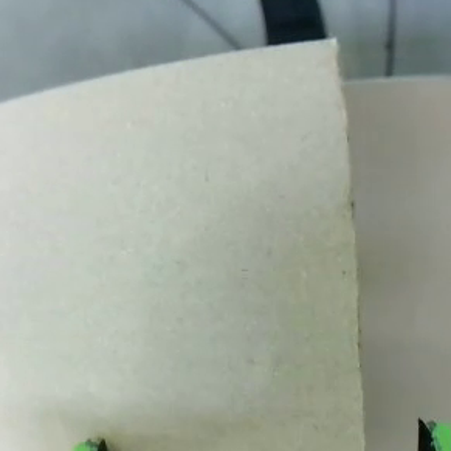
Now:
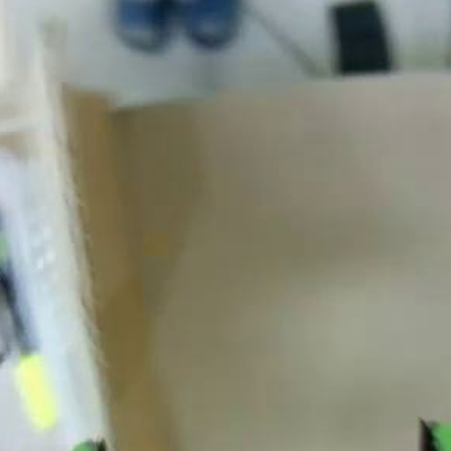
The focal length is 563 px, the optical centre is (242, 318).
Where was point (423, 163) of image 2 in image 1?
[396, 185]
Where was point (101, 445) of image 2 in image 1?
on the gripper
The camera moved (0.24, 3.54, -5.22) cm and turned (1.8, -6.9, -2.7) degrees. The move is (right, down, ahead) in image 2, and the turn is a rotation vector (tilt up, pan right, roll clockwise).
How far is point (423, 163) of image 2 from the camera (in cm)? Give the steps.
In image 1: (396, 185)
Lens distortion: too large to triangulate
Estimated depth ≈ 28.6 cm
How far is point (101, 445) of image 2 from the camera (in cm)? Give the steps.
In image 1: it moves with the camera, so can't triangulate
Estimated depth ≈ 14.0 cm
